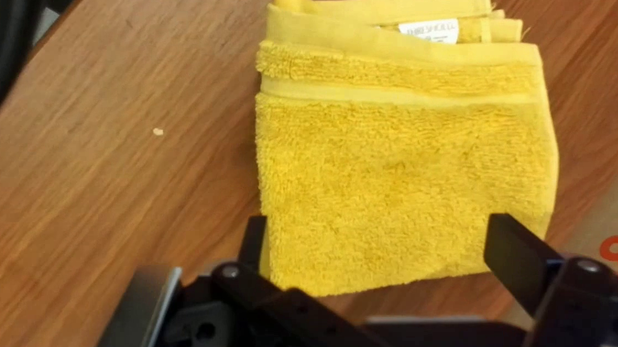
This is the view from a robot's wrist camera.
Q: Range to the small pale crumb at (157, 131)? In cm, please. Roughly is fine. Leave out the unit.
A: 25
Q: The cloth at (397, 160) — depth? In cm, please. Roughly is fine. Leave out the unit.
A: 24
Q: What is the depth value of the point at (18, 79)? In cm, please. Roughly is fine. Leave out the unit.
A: 23
